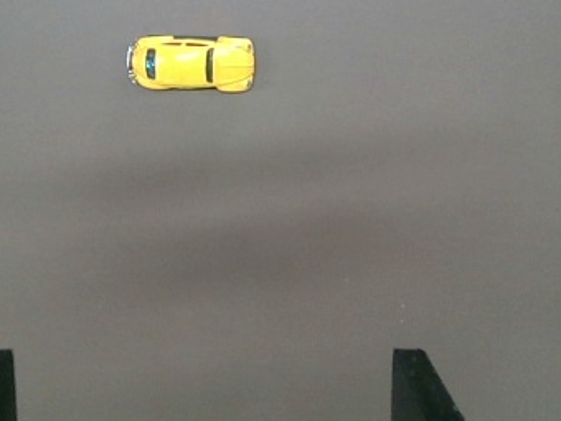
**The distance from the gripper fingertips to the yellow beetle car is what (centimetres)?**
40.1 centimeters

